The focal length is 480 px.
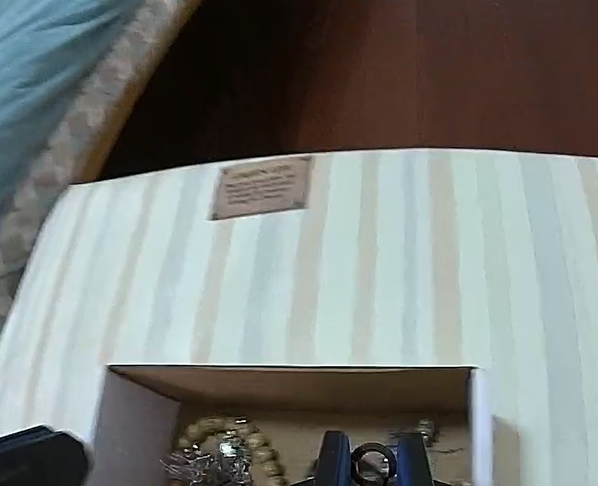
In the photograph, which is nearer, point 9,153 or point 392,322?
point 392,322

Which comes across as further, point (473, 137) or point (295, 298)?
point (473, 137)

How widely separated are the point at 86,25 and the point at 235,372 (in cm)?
54.7

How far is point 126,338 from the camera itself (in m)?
0.313

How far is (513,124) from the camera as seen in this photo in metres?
0.873

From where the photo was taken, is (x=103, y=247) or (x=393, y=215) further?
(x=103, y=247)

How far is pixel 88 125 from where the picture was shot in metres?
0.561

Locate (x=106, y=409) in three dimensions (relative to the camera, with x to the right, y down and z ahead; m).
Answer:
(-0.097, 0.077, 0.210)

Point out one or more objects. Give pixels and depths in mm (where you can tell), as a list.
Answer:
- open cardboard box (121, 480): 208 mm
- striped cloth (569, 303): 223 mm
- small dark ring (372, 465)

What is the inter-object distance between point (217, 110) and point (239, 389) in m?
1.068

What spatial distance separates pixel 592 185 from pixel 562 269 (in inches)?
2.64

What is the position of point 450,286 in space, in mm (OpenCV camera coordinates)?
(83, 23, 252)

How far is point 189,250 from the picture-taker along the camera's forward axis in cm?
33.2

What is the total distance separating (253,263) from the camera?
30.7cm

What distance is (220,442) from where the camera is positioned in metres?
0.245

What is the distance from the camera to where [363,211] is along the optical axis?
0.978ft

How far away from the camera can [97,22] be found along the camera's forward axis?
0.551 m

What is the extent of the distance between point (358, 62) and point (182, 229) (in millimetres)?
916
